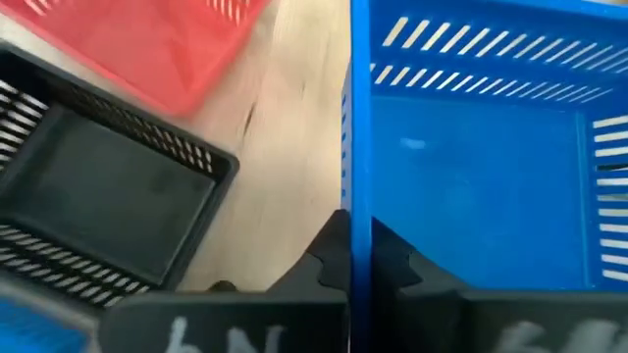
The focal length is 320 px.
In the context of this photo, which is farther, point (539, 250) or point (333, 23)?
point (333, 23)

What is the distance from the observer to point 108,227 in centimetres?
21.9

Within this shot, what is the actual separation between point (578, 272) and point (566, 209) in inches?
1.38

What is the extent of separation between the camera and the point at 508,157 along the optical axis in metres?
0.18

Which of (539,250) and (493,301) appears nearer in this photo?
(493,301)

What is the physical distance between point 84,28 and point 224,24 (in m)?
0.10

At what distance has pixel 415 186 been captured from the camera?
0.16 metres

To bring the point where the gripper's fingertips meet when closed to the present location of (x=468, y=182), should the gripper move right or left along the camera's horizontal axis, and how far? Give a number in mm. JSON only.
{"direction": "right", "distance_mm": 72}

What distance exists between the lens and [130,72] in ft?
0.79

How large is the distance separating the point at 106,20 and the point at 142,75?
5.3 centimetres

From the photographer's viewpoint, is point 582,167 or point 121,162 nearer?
point 582,167

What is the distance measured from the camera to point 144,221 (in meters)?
0.23

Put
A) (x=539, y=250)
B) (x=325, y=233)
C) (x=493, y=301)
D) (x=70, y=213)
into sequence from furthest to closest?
(x=70, y=213)
(x=539, y=250)
(x=325, y=233)
(x=493, y=301)

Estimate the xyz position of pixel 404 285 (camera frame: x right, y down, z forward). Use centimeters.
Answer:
(1.7, 2.1, 6.1)

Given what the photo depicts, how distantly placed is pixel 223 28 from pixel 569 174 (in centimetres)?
26.5

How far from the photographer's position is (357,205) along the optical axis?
7.9 centimetres

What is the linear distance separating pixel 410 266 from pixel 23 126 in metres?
0.27

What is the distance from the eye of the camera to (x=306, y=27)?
0.28 metres

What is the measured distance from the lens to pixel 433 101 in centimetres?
17.2

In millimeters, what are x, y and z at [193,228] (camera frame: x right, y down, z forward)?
(-85, 37, 226)

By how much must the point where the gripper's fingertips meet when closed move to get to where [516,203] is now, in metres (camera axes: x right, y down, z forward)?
(0.100, -0.004, 0.064)

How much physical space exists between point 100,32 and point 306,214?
21.0cm

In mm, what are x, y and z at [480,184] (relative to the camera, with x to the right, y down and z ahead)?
(90, 4, 171)

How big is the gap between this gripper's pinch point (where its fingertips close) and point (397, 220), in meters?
0.06

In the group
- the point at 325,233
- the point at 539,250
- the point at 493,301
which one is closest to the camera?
the point at 493,301

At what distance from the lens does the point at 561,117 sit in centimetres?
18.4

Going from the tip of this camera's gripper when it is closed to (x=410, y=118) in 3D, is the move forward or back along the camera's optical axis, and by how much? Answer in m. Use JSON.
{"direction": "forward", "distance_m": 0.059}
